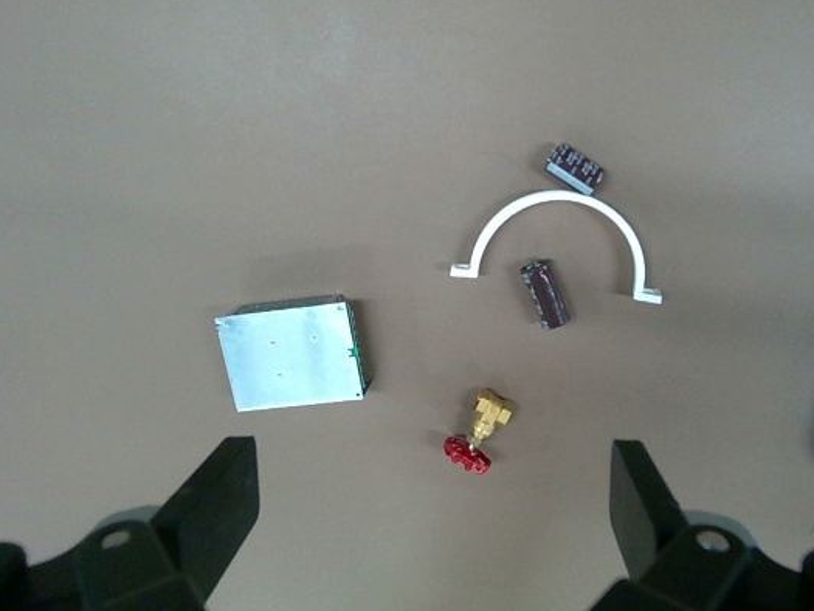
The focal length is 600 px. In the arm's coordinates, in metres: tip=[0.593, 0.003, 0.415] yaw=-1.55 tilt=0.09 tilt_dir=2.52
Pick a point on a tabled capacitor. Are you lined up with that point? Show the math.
Tabled capacitor: pixel (537, 273)
Going straight down, the gripper lands at: (483, 243)
Gap right in the picture ≈ 0.049 m
Gap up in the picture ≈ -0.027 m
Picture right, in the arm's axes = (cos(yaw), sin(yaw)) = (cos(-1.55), sin(-1.55)) = (0.021, -1.000)
Picture up, in the arm's axes = (-sin(yaw), cos(yaw)) = (1.000, 0.021)
Move = gap right × picture right + gap up × picture up = 0.049 × (0.021, -1.000) + (-0.027) × (1.000, 0.021) = (-0.026, -0.050) m
Target = tip + move = (0.593, 0.003) + (-0.026, -0.050) = (0.567, -0.047) m
Distance to move = √((-0.026)² + (-0.050)²) = 0.056 m
Lined up (within 0.02 m)? 0.056 ≥ 0.02, so no
